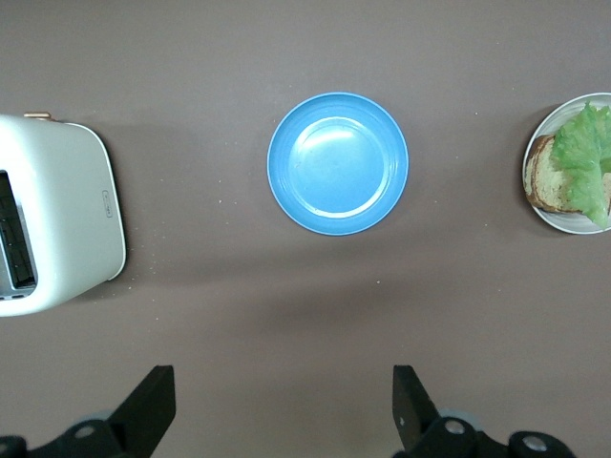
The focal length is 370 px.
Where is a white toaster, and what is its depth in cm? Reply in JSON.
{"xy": [62, 243], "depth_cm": 41.4}
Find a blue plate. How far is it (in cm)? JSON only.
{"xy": [338, 159], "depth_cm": 53.4}
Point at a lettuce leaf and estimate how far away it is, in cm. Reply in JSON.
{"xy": [582, 142], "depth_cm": 48.0}
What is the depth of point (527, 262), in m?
0.569
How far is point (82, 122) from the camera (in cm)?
53.1
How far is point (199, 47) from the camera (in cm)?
51.4
